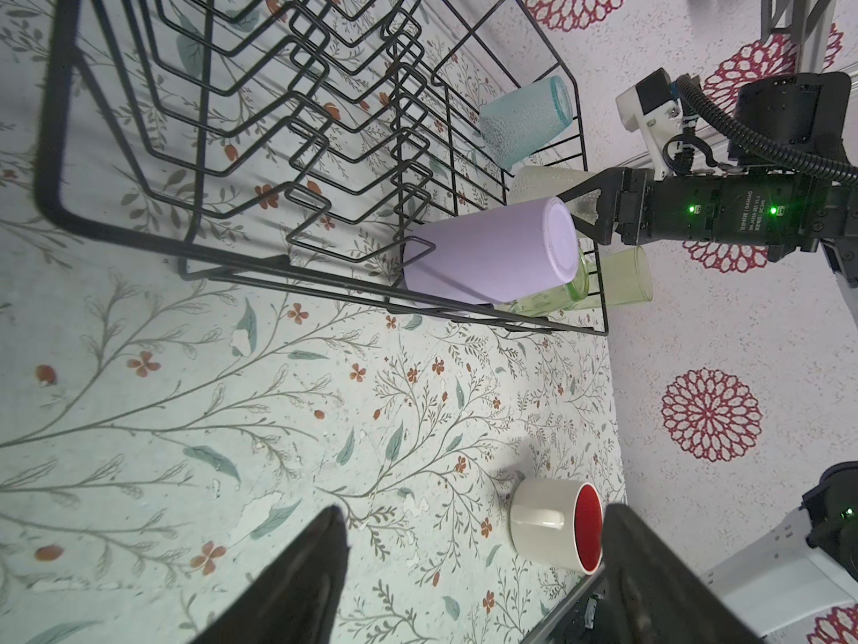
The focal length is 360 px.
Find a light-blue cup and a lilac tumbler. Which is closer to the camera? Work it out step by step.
Light-blue cup: at (526, 119), depth ≈ 42.9 cm
Lilac tumbler: at (504, 253), depth ≈ 26.1 cm
Comparison: 26.1 < 42.9
Answer: lilac tumbler
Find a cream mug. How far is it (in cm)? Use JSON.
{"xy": [554, 506], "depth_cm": 37.7}
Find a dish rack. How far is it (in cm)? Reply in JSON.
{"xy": [329, 77], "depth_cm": 31.4}
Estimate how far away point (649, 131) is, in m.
0.342
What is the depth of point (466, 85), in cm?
49.9
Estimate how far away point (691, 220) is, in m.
0.326
